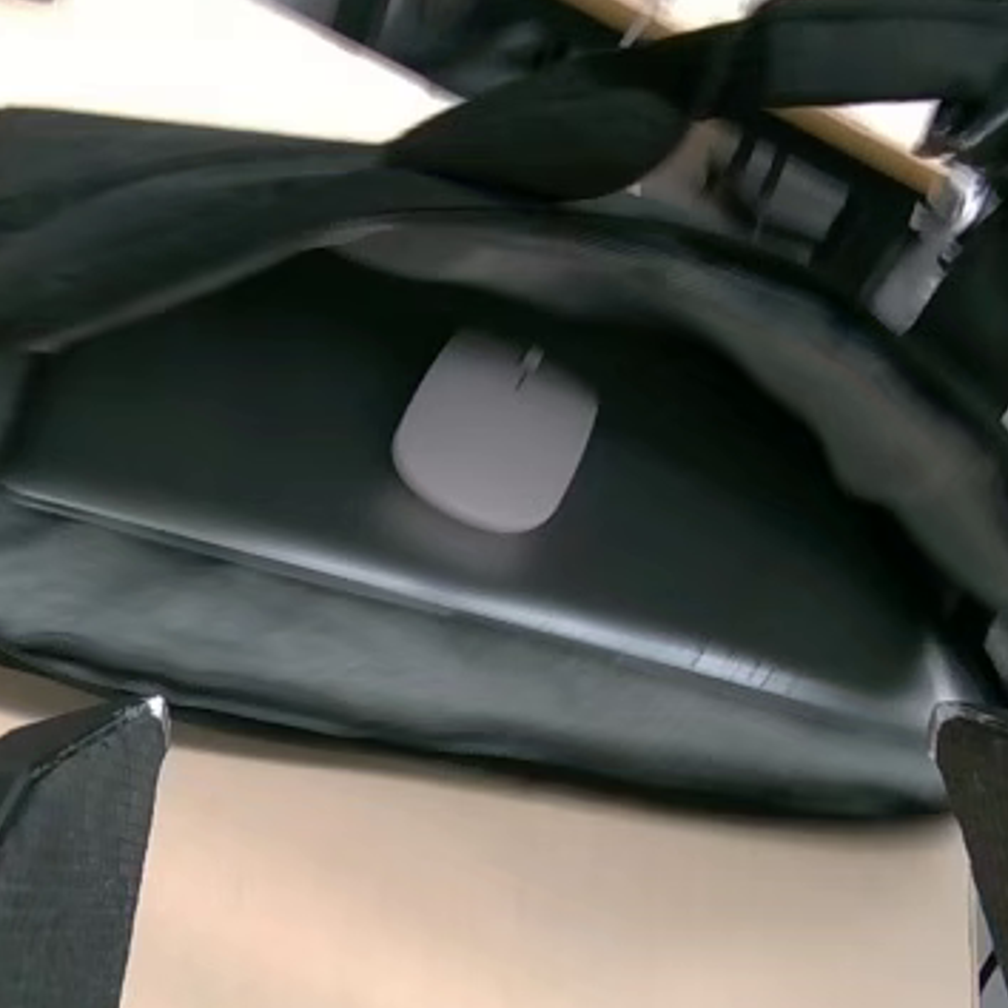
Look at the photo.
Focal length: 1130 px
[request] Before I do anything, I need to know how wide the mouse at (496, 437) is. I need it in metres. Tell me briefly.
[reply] The width across the mouse at (496, 437) works out to 0.055 m.
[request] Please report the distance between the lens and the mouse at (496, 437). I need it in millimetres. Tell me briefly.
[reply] The range from the camera to the mouse at (496, 437) is 342 mm.
